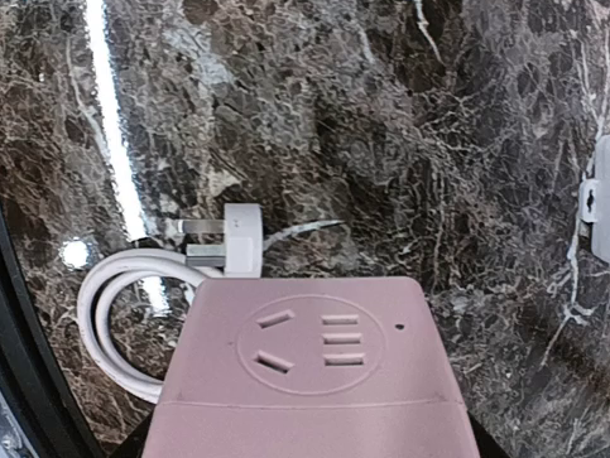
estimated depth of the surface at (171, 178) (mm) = 204
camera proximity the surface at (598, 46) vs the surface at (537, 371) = surface at (598, 46)
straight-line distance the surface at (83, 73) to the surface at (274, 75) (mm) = 95
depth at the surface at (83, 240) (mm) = 208
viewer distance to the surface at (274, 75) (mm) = 194
